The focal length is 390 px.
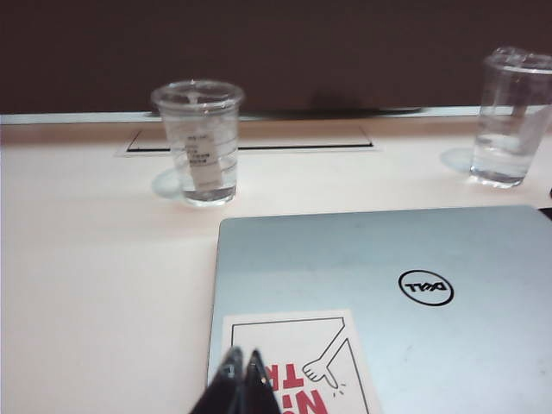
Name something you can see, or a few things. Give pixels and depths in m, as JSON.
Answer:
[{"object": "laptop", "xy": [379, 285], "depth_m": 0.305}]

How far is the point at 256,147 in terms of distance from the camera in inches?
23.61

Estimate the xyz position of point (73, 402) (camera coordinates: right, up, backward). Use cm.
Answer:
(-13.0, -12.0, -24.3)

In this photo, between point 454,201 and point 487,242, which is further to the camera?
point 454,201

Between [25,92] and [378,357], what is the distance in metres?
0.694

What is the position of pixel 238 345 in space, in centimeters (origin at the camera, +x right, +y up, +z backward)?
(-2.9, -9.0, -25.7)

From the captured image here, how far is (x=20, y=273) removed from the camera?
34.6cm

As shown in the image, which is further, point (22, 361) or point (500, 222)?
point (500, 222)

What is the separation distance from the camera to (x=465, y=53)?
2.168 feet

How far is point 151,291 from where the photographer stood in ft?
1.072

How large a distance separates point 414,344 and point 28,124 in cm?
72.1

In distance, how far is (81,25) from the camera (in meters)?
0.599

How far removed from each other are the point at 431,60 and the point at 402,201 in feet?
1.099

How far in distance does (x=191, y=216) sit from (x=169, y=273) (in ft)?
0.314

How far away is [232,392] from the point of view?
0.082 meters

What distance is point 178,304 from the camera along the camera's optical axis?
315 millimetres

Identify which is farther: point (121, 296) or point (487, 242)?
point (487, 242)

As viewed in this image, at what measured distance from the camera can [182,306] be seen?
31.3 cm
